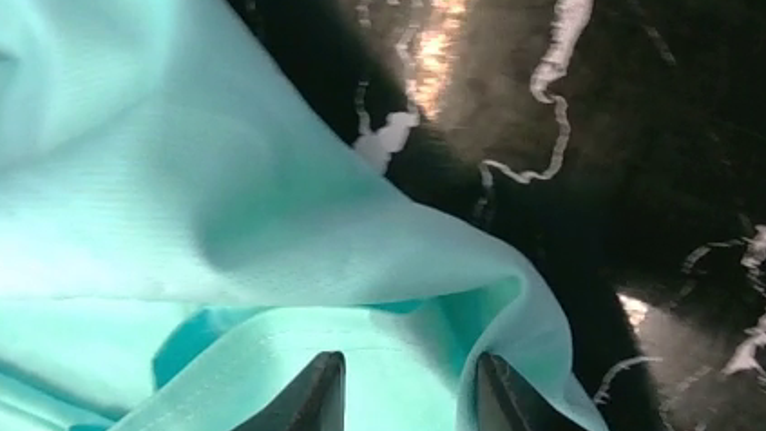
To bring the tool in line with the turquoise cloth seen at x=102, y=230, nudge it left.
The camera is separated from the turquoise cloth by 15.7 cm.
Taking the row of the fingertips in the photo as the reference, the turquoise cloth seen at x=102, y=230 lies above it.
